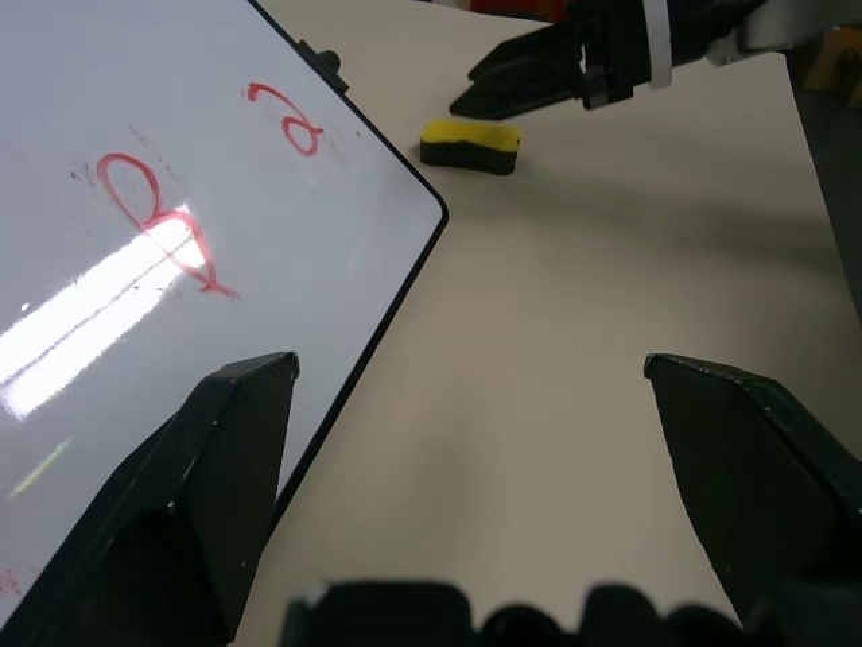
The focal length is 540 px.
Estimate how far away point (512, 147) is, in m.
0.347
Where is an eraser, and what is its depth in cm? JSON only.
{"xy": [469, 144], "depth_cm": 34.7}
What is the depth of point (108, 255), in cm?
17.3
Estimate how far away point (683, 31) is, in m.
0.255
